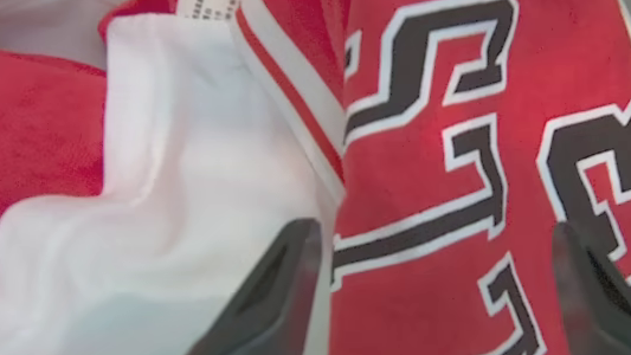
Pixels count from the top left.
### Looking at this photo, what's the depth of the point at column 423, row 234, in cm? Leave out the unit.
11.7

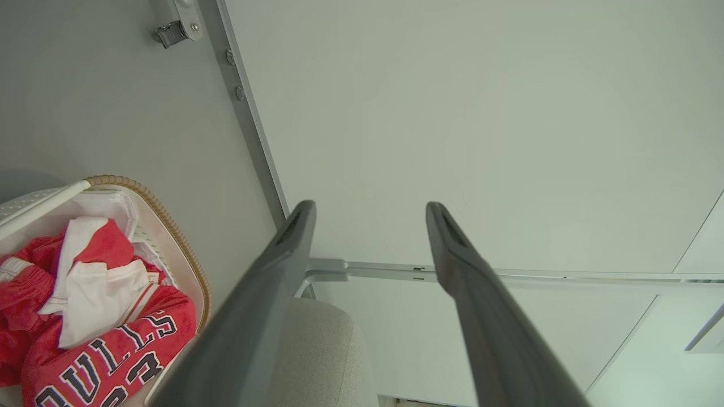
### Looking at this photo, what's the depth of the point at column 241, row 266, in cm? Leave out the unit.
75.2

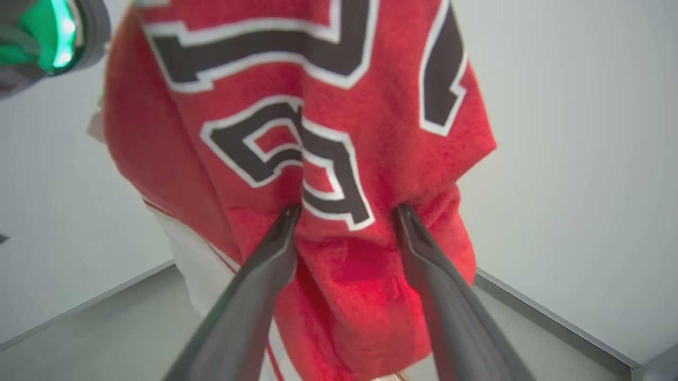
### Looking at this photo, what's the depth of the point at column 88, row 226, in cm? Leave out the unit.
45.6

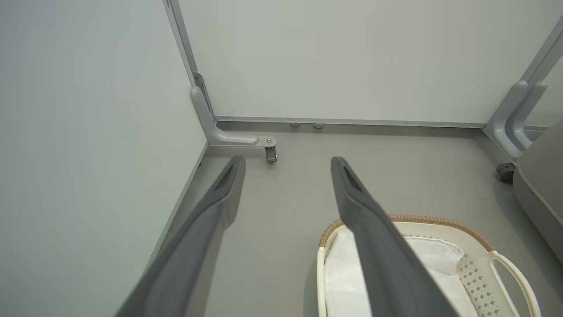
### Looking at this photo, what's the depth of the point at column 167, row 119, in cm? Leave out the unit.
44.1

